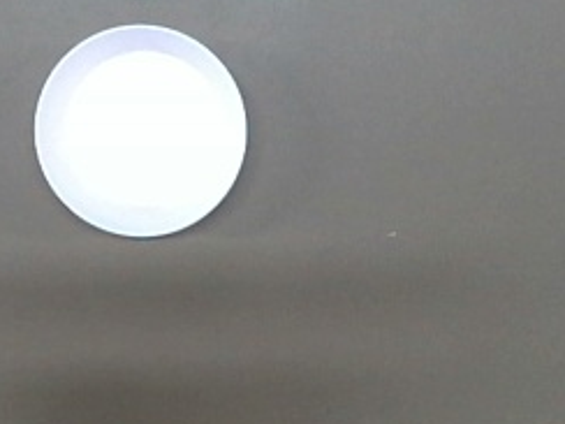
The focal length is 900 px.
Prompt: Is the round bowl at <142, 130> closer to the left or right edge of the photo?
Response: Left

Prompt: Swinging the camera left or right: which one points it more at the round bowl at <142, 130>?
Response: Left

